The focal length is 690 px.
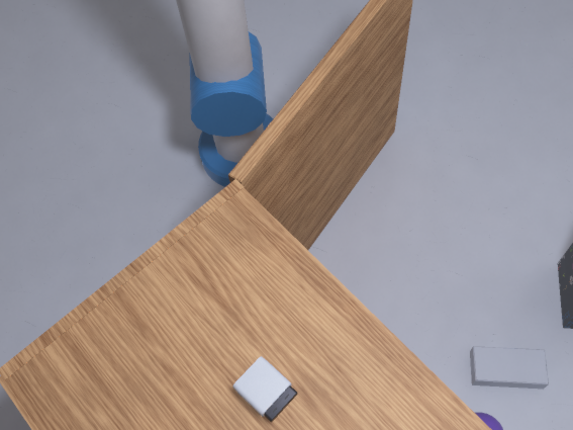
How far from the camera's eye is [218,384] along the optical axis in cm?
50.8

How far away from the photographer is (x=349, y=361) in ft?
1.673

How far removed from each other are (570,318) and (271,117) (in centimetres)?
44.9

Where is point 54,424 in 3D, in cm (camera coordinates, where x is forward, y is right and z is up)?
(50.2, -17.1, -15.4)

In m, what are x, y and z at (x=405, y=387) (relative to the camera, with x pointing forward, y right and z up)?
(0.499, 0.086, -0.124)

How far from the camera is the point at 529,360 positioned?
784 mm

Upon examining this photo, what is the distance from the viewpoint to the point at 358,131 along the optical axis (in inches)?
31.70

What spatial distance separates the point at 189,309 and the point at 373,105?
1.246 feet

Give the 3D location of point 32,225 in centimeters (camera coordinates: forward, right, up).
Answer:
(92.9, -34.6, -1.4)

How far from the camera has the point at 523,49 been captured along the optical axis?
1009 mm

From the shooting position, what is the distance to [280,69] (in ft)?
3.350

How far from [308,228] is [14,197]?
0.425 metres

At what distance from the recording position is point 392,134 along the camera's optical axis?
3.128ft

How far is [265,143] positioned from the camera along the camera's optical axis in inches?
23.64

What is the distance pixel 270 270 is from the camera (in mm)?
546

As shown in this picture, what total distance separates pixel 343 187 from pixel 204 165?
19.0 centimetres
